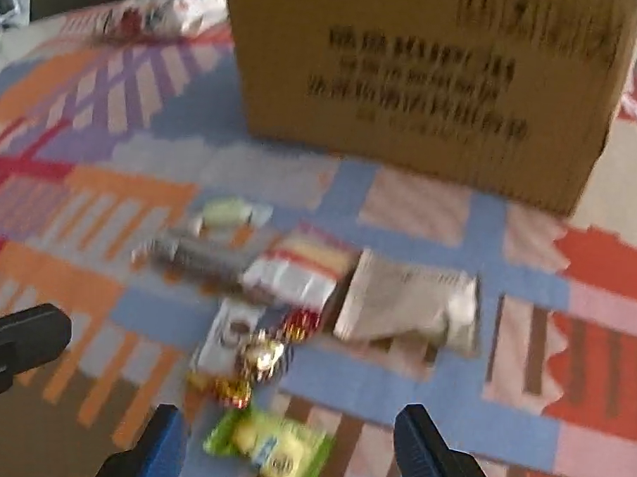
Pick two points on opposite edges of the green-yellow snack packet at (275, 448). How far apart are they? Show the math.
Actual size ≈ 4.5 cm
Endpoints: (220, 420), (319, 471)
Size in the image = √((319 - 220)² + (471 - 420)²) = 111 px
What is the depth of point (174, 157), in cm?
30.4
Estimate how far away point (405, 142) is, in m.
0.250
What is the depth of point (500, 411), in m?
0.171
